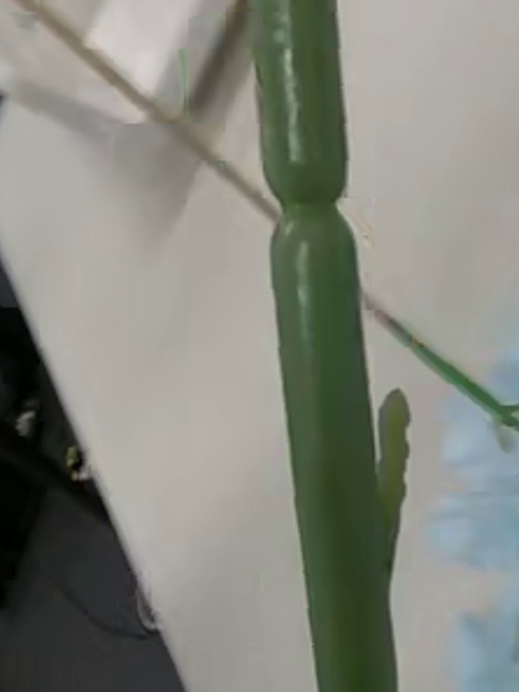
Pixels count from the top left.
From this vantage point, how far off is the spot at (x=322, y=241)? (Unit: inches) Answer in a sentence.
The camera sees the spot at (x=322, y=241) at a depth of 2.8 inches.
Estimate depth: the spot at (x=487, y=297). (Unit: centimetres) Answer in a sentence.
The z-distance from the camera to the spot at (x=487, y=297) is 38.2 centimetres.
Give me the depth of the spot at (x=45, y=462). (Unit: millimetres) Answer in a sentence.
Looking through the camera, the spot at (x=45, y=462) is about 1483 millimetres away.
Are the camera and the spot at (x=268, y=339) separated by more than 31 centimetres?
Yes.
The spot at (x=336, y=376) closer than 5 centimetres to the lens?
No.
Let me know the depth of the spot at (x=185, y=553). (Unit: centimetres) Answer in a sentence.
The camera is separated from the spot at (x=185, y=553) by 52.5 centimetres.
